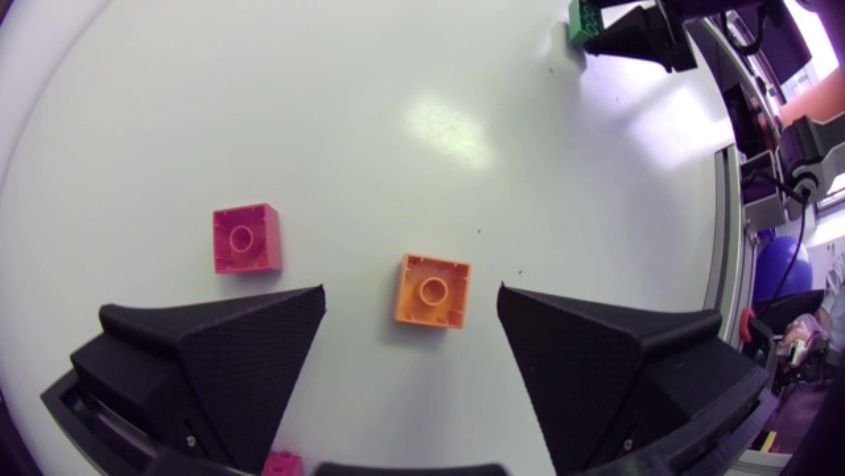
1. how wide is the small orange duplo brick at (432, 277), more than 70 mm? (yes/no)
No
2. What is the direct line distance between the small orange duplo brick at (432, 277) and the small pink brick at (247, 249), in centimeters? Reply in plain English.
The direct distance between the small orange duplo brick at (432, 277) and the small pink brick at (247, 249) works out to 8.9 cm.
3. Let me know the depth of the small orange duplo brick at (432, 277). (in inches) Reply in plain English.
Along the camera's viewing axis, the small orange duplo brick at (432, 277) is 5.4 in out.
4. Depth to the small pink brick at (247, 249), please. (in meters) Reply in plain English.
Looking through the camera, the small pink brick at (247, 249) is about 0.128 m away.
